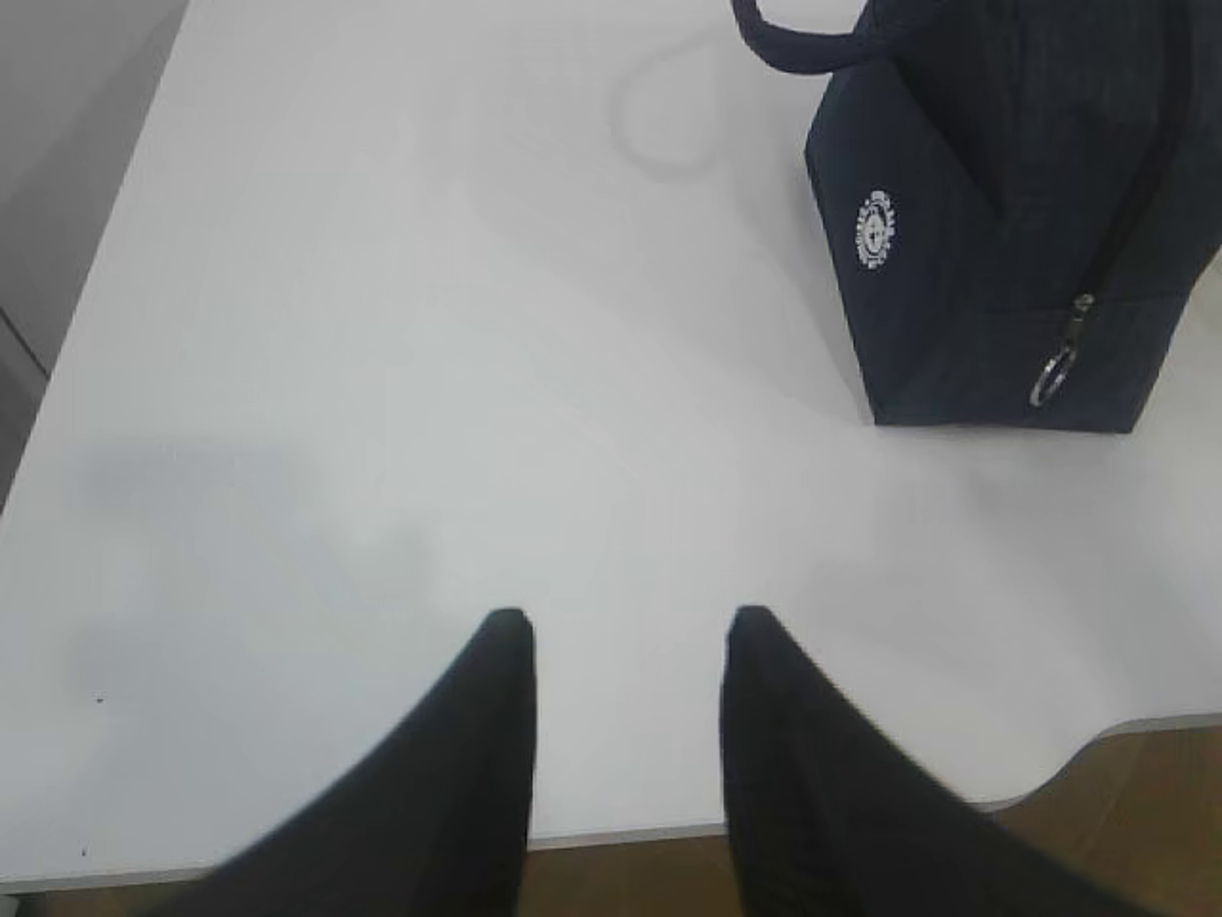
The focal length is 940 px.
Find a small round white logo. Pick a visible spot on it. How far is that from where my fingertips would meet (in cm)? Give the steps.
Where the fingertips would meet: pixel (632, 705), depth ~ 12.0 cm
Small round white logo: pixel (879, 228), depth ~ 41.0 cm
Forward = object depth - fingertip depth = 41.0 - 12.0 = 29.0 cm
Right of the fingertips ~ 11.4 cm
Down from the fingertips ~ -12.2 cm
Distance = sqrt(forward**2 + right**2 + down**2) = sqrt(29.0**2 + 11.4**2 + (-12.2)**2) = 33.5 cm
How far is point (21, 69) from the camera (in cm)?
58.0
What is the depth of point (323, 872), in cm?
6.6
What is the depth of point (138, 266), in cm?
48.5
